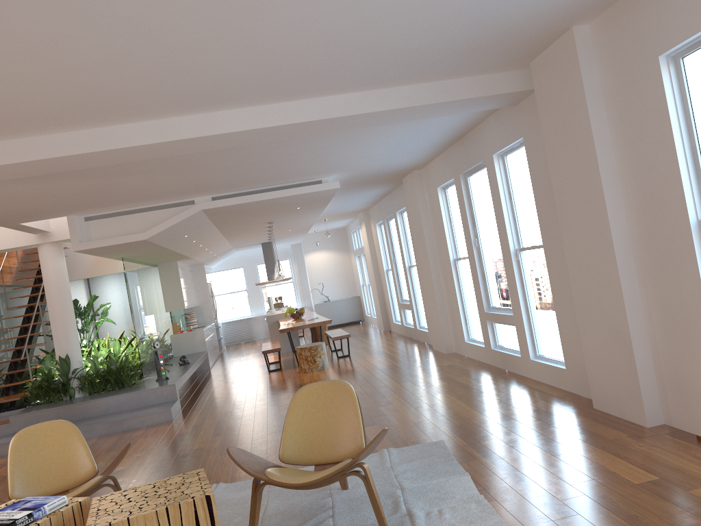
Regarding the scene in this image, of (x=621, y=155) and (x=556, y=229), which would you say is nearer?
(x=621, y=155)

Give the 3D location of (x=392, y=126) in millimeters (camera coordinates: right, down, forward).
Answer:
(402, -1304, 5798)

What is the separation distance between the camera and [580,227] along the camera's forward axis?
14.9 feet

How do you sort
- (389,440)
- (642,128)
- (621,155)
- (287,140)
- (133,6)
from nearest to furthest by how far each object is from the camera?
(133,6), (642,128), (621,155), (389,440), (287,140)

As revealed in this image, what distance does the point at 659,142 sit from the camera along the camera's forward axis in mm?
3710

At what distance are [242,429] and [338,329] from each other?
17.4 feet

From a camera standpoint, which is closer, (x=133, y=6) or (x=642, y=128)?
(x=133, y=6)

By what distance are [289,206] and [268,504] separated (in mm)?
5545

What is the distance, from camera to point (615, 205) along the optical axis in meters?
4.17

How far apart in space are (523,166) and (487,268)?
1.63 m

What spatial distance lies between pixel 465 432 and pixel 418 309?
19.9 ft

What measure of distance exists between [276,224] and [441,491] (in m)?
7.98

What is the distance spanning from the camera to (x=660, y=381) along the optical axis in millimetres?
4112

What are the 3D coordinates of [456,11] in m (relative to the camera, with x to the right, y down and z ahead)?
(0.62, -1.48, 3.56)

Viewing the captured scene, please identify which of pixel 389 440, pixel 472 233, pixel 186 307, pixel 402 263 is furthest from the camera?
pixel 186 307

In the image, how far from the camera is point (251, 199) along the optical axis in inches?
306

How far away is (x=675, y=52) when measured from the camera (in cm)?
352

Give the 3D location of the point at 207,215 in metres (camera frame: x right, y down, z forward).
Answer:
(-1.95, -0.65, 8.31)

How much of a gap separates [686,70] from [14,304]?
11.2 meters

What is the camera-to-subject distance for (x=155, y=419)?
7.43 m

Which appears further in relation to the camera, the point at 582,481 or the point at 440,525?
the point at 582,481

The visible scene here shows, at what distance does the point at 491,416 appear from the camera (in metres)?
5.10

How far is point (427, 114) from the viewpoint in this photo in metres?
5.22
